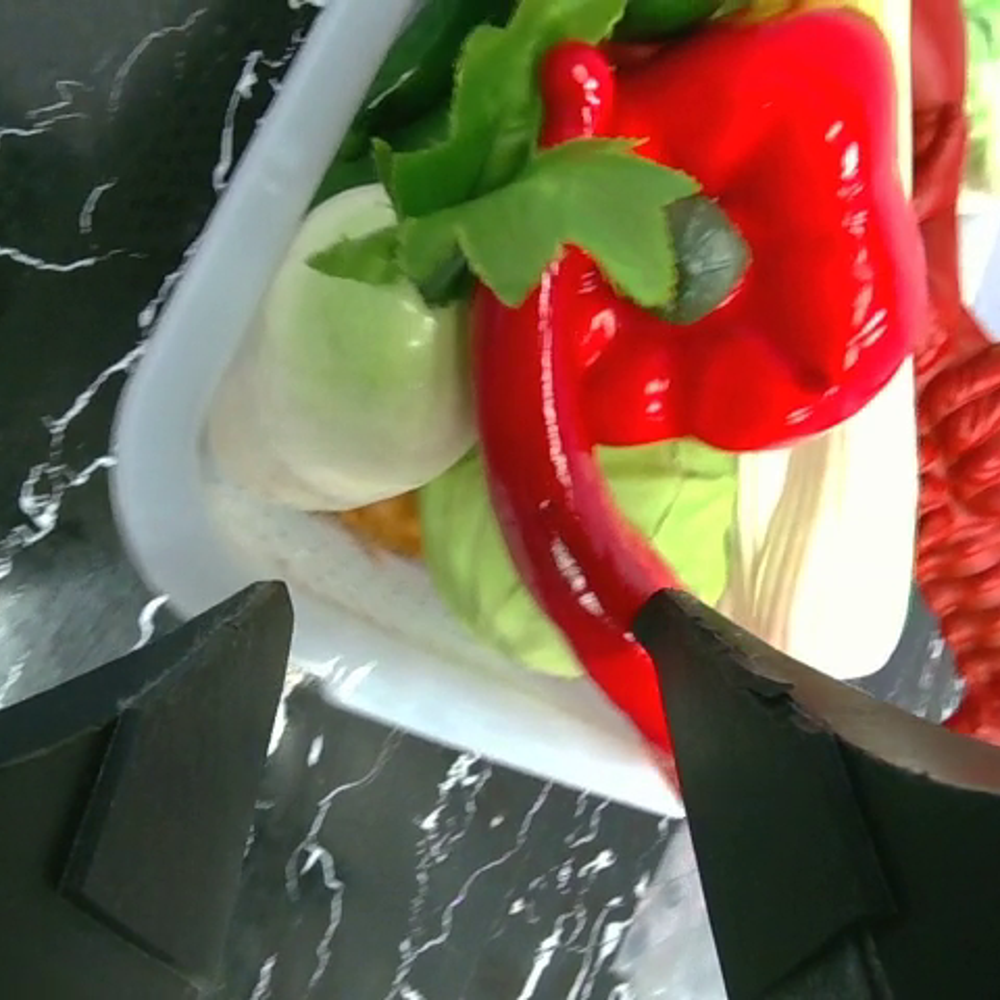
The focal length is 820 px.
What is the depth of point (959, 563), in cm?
25.6
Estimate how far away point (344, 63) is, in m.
0.150
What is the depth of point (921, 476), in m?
0.244
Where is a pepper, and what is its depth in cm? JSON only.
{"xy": [778, 109], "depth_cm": 11.5}
